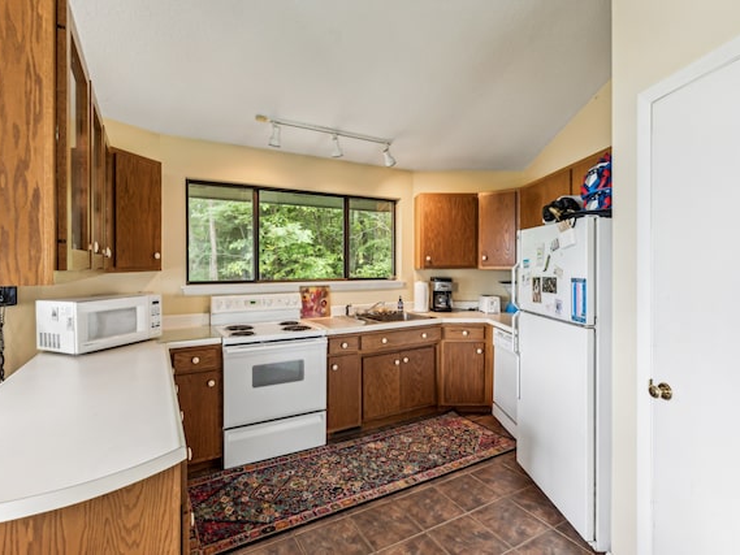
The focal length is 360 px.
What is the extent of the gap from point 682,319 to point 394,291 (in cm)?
268

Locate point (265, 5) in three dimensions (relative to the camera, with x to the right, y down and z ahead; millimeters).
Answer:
(-501, -1304, 1720)

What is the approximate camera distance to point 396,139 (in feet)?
10.5

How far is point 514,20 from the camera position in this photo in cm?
199

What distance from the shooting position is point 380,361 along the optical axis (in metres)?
3.06

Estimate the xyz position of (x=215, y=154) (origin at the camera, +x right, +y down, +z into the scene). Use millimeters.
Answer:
(-1282, -1023, 2950)

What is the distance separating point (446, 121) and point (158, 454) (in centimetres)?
294

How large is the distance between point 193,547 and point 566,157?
151 inches

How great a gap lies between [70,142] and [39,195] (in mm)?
283

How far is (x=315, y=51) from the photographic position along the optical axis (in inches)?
80.9

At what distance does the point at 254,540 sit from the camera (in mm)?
1808

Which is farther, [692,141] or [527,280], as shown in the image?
[527,280]

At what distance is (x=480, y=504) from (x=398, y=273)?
2.26m

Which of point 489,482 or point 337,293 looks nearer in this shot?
point 489,482

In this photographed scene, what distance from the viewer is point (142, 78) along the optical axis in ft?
6.92

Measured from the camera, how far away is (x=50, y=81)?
2.77 feet

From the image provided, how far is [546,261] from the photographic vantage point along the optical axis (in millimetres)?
2088

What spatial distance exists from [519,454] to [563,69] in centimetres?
261

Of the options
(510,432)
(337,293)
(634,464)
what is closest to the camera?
(634,464)

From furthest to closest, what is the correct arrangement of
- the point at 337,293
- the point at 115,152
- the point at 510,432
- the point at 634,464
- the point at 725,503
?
the point at 337,293 → the point at 510,432 → the point at 115,152 → the point at 634,464 → the point at 725,503

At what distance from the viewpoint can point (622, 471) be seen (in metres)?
1.61

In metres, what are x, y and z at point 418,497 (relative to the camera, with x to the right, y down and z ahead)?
(0.28, 1.31, 2.17)

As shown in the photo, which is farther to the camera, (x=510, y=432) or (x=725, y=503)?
(x=510, y=432)
